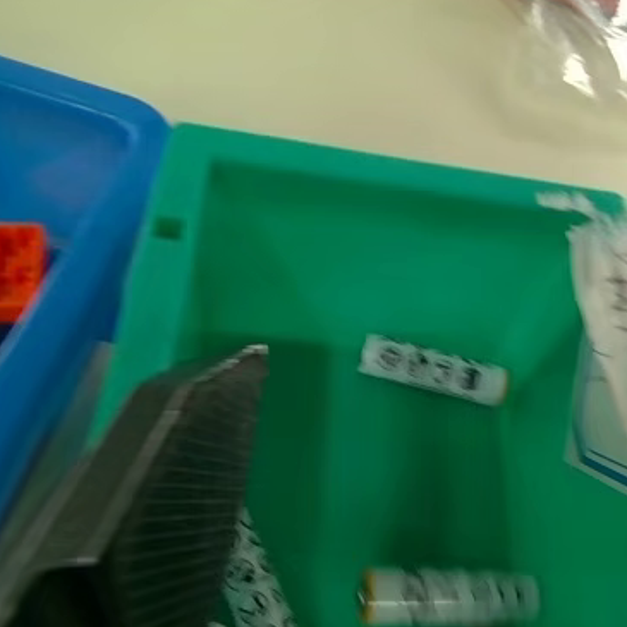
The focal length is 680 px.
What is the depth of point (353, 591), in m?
0.191
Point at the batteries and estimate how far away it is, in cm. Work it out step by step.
Location: (435, 371)
Endpoints: (361, 352), (506, 389)
Apparent size = sqrt((506 - 361)^2 + (389 - 352)^2) = 150 px
Physical size: about 5.0 cm
Depth = focal length * physical size / apparent size = 680 * 5.0 / 150 = 22.7 cm
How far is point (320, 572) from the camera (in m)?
0.192
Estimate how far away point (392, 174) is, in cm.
17.2
